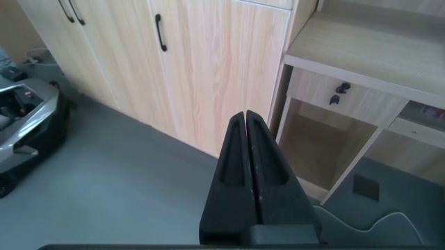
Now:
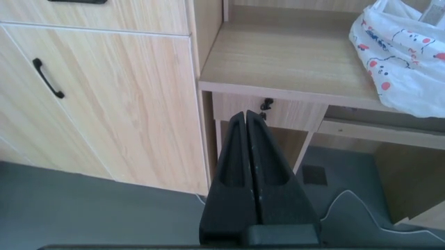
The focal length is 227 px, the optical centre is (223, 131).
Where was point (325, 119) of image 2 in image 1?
[400, 116]
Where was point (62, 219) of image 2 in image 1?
[129, 158]
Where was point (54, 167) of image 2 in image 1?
[133, 114]
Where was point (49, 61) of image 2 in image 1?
[167, 17]
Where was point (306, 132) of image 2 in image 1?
[374, 128]
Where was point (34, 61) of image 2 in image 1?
[156, 16]
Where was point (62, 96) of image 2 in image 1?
[165, 49]
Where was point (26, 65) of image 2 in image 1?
[149, 19]
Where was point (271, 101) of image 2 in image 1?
[348, 86]
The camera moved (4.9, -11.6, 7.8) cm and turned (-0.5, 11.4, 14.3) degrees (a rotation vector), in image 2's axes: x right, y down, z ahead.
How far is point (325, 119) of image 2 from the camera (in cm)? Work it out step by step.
Same point in image 1: (400, 116)
Lens distortion: small
With the camera's turn undone = (400, 116) rotated by (0.5, -11.4, -14.3) degrees = (329, 83)
Shift in y = 83 − 119 = -36 px
Pixels from centre = 83 − 131 = -48 px
Depth = (focal length × move down − pixels from centre × move ahead) ÷ shift = (227 × (-11.6) − (-48) × 7.8) ÷ (-36) = (-2633.2 − (-374.4)) ÷ (-36) = -2258.8 ÷ (-36) = 62.7 cm
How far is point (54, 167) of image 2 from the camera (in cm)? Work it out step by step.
Same point in image 1: (133, 114)
Lens distortion: small
With the camera's turn undone = (133, 114) rotated by (0.5, -11.4, -14.3) degrees = (74, 141)
Shift in y = 141 − 167 = -26 px
Pixels from centre = 141 − 131 = 10 px
Depth = (focal length × move down − pixels from centre × move ahead) ÷ shift = (227 × (-11.6) − 10 × 7.8) ÷ (-26) = (-2633.2 − 78) ÷ (-26) = -2711.2 ÷ (-26) = 104.3 cm
